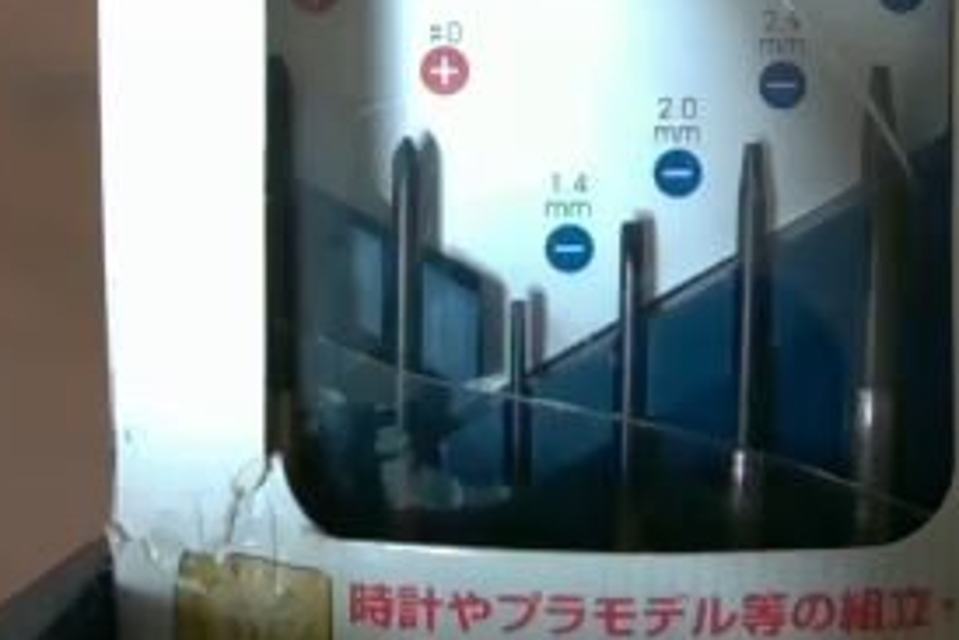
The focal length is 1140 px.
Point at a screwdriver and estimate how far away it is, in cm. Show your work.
Position in the image: (876, 155)
Edges: (871, 543), (888, 72)
Size in the image = sqrt((888 - 871)^2 + (543 - 72)^2) = 471 px
Real size: about 3.5 cm
Distance from the camera = focal length * real size / size in the image = 1140 * 3.5 / 471 = 8.5 cm
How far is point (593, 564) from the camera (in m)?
0.08
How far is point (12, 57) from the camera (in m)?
0.39
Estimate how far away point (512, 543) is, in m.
0.08
